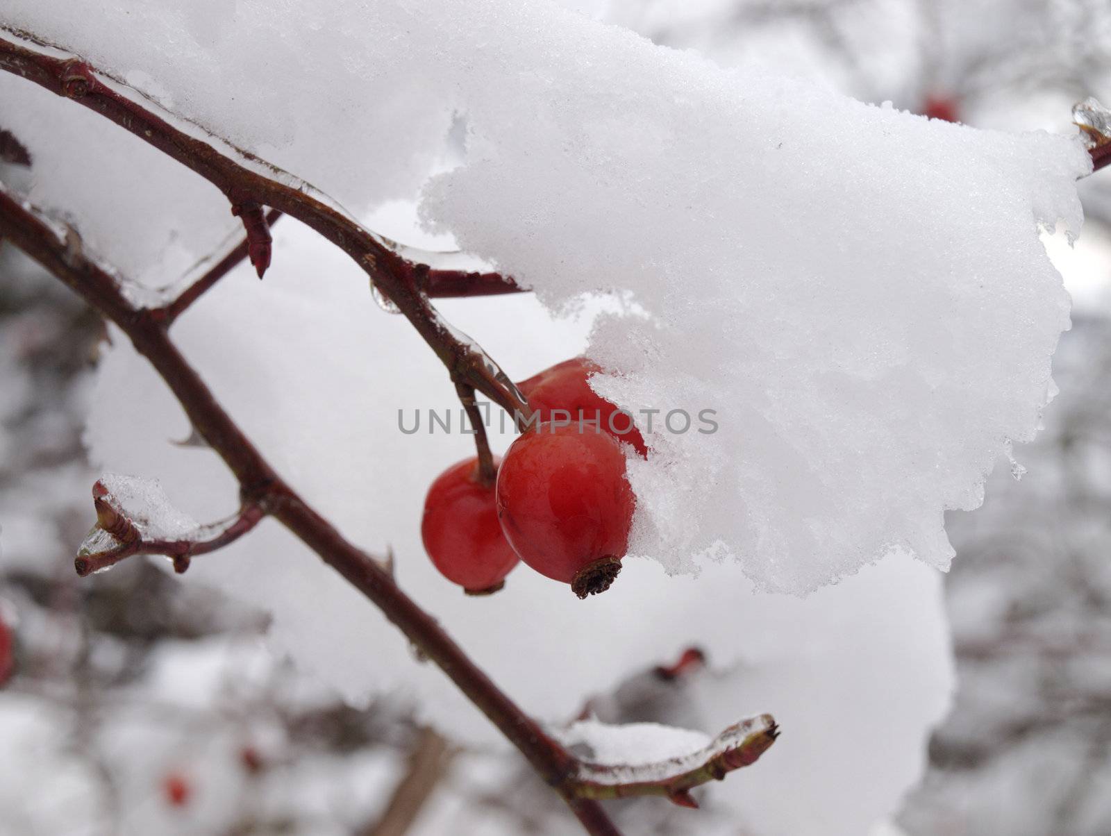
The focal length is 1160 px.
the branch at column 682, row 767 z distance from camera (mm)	97
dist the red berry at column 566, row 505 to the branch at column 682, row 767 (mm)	30
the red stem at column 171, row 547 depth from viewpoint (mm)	93
